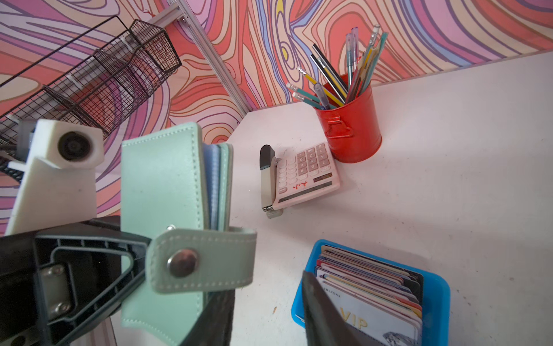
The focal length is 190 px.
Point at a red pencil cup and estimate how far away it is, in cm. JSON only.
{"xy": [350, 123], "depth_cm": 30.2}
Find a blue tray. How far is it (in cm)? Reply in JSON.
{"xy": [436, 294], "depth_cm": 17.1}
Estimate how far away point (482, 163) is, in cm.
25.0
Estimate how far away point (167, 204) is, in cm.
10.0
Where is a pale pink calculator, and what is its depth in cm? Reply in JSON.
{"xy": [306, 169], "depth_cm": 37.2}
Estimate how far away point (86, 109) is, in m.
0.465
